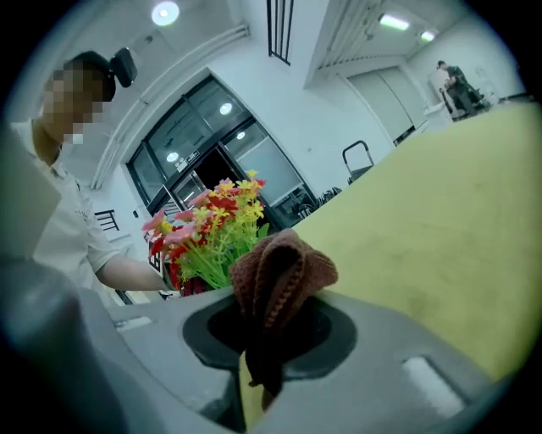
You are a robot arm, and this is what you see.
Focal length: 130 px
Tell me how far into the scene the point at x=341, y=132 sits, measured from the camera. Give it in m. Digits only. 2.17
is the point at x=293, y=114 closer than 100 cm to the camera no
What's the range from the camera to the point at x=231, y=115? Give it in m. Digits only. 2.46
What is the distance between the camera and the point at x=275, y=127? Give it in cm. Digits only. 217
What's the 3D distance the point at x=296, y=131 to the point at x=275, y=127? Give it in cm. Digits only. 42
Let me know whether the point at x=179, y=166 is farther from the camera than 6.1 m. no
